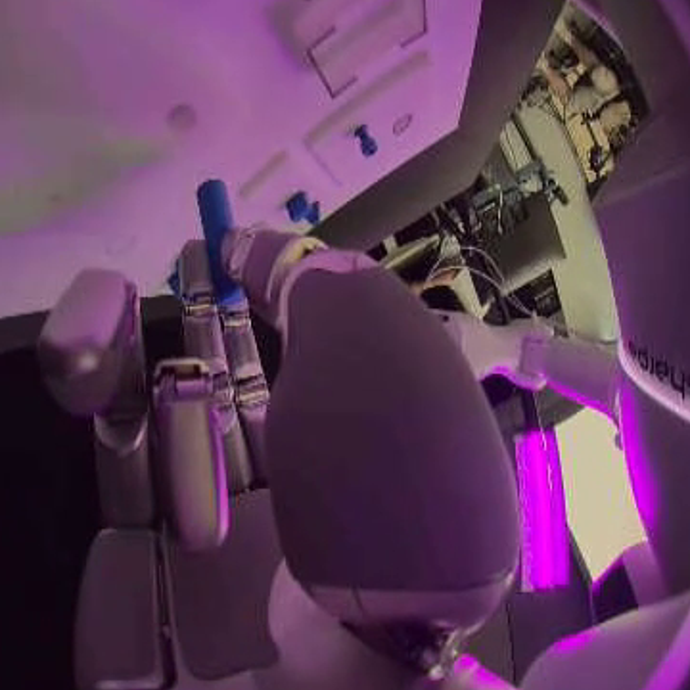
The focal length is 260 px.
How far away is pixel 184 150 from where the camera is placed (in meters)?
0.12

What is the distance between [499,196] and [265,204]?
1517 mm

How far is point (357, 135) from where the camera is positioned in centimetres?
19.1

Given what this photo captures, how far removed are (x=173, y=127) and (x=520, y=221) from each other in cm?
174.3

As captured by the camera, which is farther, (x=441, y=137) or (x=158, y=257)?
(x=441, y=137)

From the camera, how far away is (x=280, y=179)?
0.20 m

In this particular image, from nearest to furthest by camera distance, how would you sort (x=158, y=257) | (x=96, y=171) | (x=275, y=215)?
(x=96, y=171) → (x=158, y=257) → (x=275, y=215)

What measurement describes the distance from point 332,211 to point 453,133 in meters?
0.19

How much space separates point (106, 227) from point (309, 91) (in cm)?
15.7

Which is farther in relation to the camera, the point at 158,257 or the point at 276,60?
the point at 158,257

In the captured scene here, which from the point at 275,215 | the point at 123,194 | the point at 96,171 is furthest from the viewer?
the point at 275,215

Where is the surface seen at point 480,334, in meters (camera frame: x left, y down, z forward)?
(-0.252, -0.014, 0.453)

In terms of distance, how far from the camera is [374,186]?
0.34 metres

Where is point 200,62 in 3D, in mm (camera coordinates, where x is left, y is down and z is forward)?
(60, -104, 77)

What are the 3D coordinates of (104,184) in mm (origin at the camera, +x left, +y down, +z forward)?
(130, -73, 91)

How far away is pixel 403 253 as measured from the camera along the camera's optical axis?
1796 millimetres

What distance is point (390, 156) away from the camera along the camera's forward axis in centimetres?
26.6

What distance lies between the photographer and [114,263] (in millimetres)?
154

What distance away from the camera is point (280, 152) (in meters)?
0.17

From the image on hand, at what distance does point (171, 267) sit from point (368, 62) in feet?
0.77

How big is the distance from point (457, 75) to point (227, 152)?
21.2 cm

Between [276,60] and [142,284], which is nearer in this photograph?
[276,60]

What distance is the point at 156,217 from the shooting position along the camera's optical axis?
148mm
